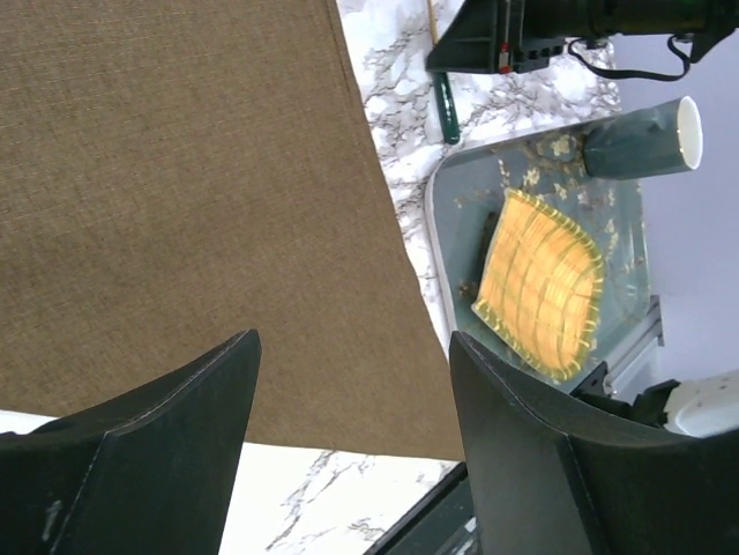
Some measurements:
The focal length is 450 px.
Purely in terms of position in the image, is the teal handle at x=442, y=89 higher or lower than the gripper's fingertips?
higher

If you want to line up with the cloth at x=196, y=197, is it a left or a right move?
left

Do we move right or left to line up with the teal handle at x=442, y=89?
right

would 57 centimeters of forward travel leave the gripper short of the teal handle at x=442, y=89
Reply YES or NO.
NO

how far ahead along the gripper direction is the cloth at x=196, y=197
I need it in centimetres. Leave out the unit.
13.8

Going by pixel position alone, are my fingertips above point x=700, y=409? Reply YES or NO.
YES

